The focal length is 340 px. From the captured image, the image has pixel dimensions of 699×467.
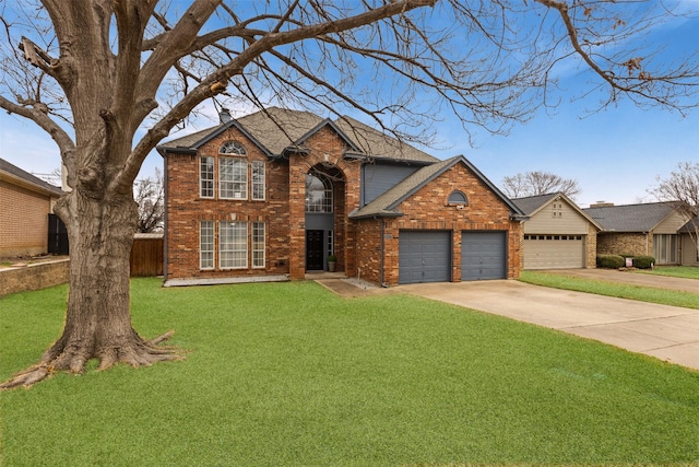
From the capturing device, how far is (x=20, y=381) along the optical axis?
4.46 metres

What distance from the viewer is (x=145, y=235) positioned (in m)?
16.5

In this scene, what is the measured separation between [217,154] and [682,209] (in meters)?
30.3

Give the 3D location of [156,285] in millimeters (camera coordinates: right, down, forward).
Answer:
(-7601, 2067, 13484)

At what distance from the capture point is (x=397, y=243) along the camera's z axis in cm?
1362

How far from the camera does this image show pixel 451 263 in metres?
14.8

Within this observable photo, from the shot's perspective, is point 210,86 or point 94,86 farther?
point 94,86

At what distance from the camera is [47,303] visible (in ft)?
31.4

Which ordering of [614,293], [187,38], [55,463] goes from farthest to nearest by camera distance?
[614,293]
[187,38]
[55,463]

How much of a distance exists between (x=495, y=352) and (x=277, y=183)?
41.0ft

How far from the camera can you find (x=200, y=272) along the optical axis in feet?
48.6

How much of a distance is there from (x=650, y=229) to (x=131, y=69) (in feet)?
100

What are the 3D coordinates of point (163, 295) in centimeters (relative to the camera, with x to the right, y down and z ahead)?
(-619, 207, 1137)

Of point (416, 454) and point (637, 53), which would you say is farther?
point (637, 53)

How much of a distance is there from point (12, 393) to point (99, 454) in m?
2.25

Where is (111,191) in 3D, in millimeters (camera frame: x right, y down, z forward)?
(-3593, -628, 5172)

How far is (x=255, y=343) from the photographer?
6.23 m

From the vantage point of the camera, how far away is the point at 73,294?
5246 millimetres

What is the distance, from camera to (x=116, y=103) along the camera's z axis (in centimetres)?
461

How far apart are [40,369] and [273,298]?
644 centimetres

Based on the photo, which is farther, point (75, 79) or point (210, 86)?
point (75, 79)

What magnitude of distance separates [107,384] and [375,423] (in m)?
3.55

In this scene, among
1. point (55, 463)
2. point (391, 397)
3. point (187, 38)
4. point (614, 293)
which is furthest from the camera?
point (614, 293)
